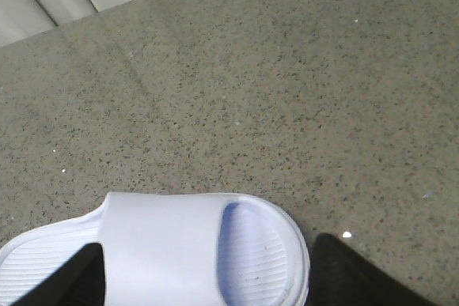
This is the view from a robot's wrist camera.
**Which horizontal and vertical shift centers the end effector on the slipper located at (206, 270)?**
You'd go 0.00 m left and 0.06 m down.

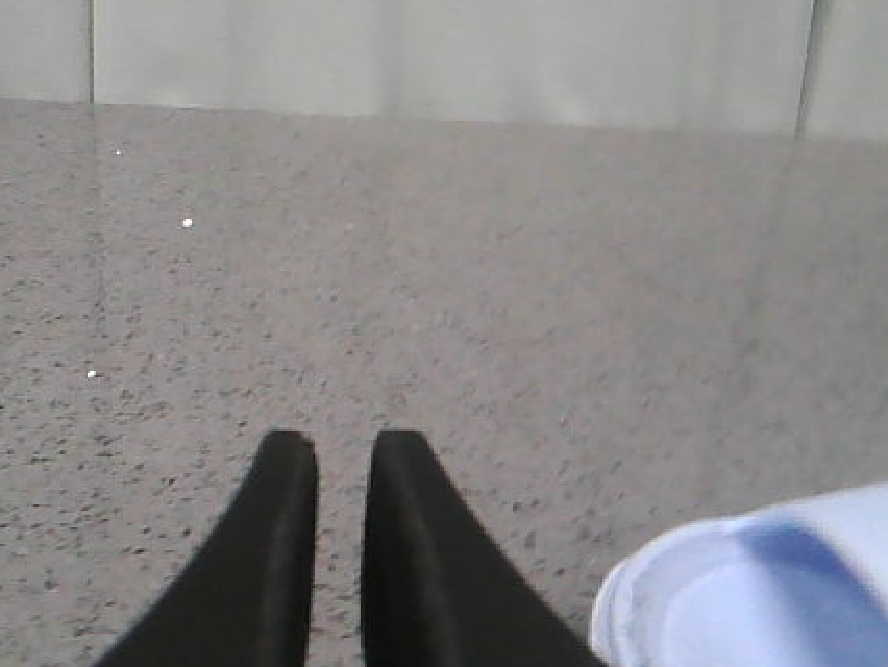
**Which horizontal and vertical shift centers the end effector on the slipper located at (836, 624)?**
You'd go 0.10 m right and 0.08 m down.

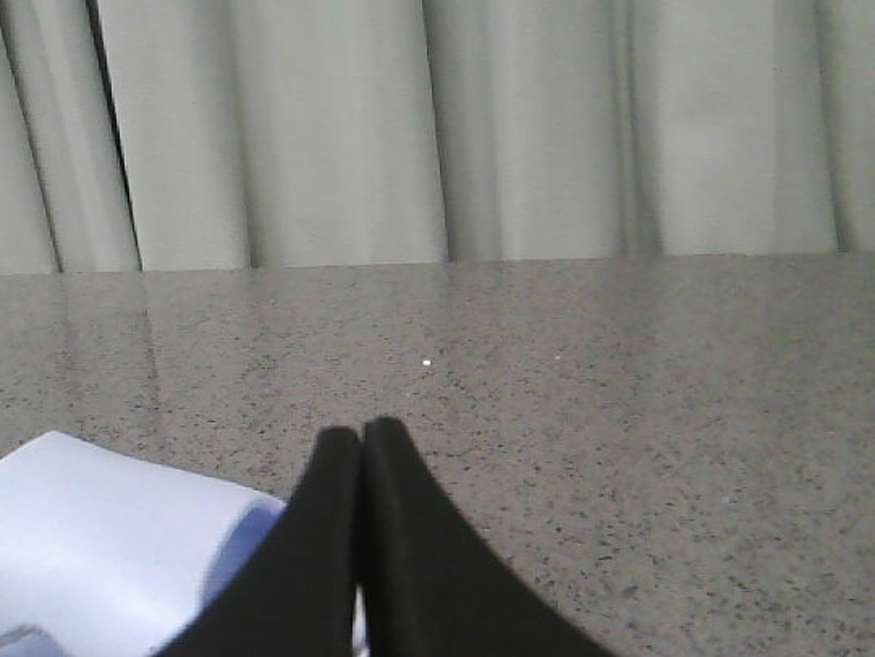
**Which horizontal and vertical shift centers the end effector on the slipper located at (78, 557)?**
You'd go 0.08 m left and 0.08 m down.

